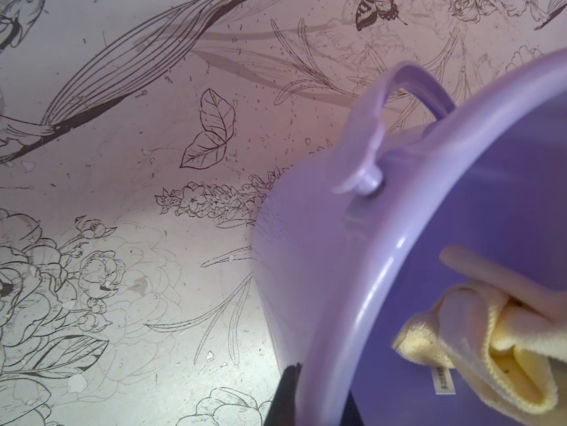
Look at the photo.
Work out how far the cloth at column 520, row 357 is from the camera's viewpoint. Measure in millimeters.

137

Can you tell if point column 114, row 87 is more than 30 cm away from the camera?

no

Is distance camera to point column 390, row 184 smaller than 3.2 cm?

no

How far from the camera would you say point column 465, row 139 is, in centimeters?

5.8

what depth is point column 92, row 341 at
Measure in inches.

8.8

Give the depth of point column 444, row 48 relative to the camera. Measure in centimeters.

32.9

